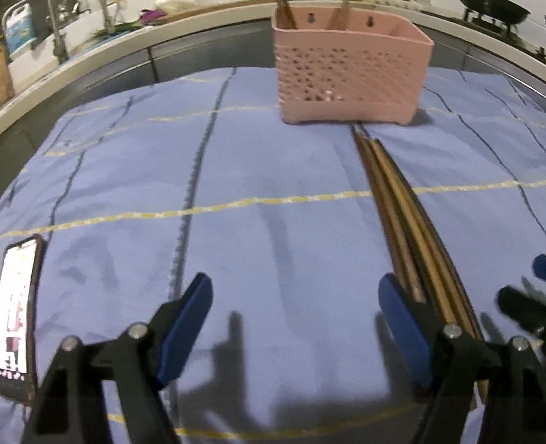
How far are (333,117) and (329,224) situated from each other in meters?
0.137

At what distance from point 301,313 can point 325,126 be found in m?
0.196

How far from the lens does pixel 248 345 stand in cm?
13.5

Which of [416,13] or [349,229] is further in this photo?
[416,13]

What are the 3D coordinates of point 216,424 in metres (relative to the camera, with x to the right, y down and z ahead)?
(-0.033, 0.109, 0.107)

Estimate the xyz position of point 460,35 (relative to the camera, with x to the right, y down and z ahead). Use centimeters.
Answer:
(51.2, -52.4, 44.4)

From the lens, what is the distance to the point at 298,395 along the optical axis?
0.381 ft

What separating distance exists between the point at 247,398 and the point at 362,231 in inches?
5.19

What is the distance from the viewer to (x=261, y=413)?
11.1 cm

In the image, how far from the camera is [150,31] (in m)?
0.435

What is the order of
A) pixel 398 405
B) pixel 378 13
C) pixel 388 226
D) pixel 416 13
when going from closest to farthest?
pixel 398 405 → pixel 388 226 → pixel 378 13 → pixel 416 13

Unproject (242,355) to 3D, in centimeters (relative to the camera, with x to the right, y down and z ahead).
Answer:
(-1.8, 7.4, 13.2)

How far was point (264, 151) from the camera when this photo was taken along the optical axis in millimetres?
236

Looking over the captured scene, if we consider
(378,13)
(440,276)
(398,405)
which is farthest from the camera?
(378,13)

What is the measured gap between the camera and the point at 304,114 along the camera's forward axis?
0.835 feet

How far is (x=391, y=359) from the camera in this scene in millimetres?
123

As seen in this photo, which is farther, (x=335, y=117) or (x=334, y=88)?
(x=335, y=117)

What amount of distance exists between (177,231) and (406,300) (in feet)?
0.521

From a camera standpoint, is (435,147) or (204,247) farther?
(435,147)

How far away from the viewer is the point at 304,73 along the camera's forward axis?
21.8 centimetres

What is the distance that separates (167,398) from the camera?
11.6 centimetres

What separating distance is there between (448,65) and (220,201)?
2.618 ft

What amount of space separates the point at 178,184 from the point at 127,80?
49.1 centimetres
